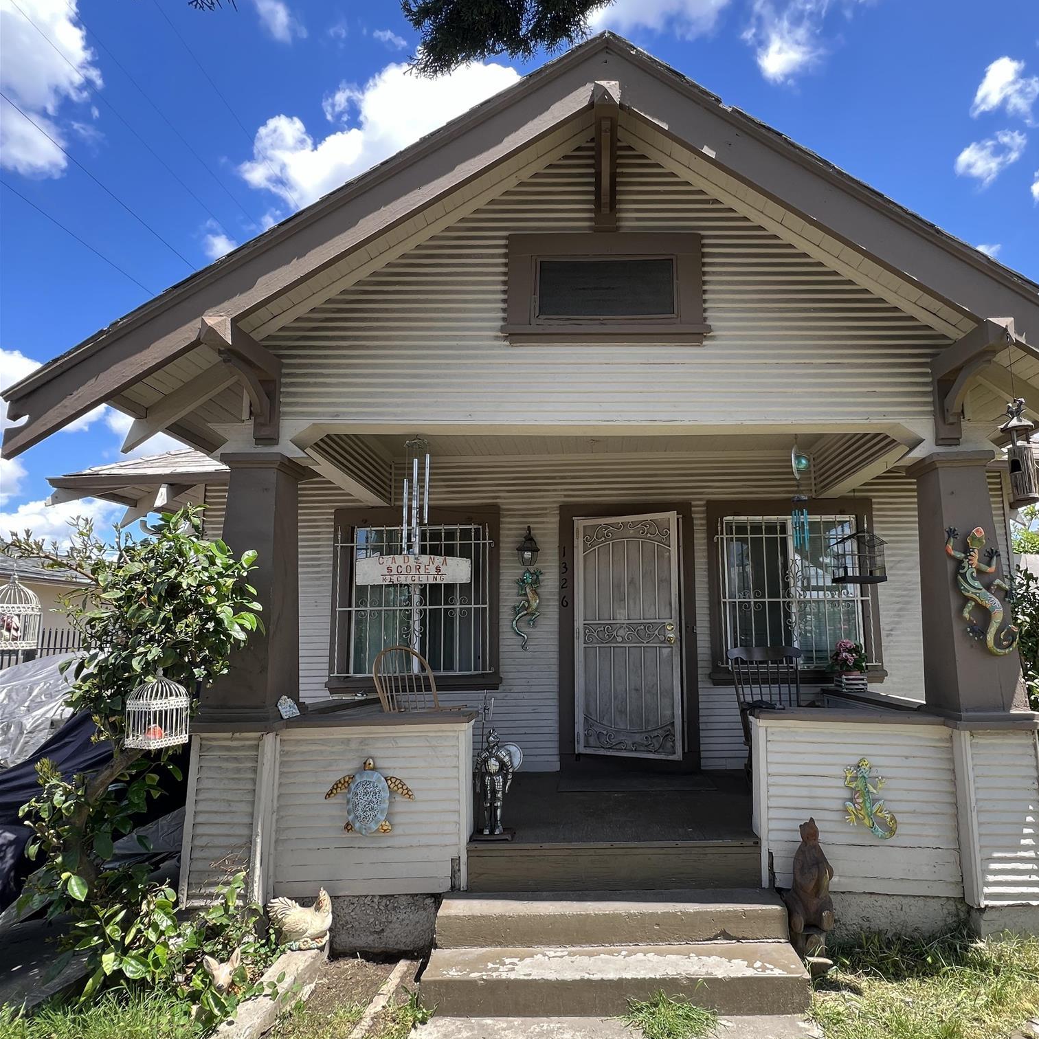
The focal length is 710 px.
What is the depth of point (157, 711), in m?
3.164
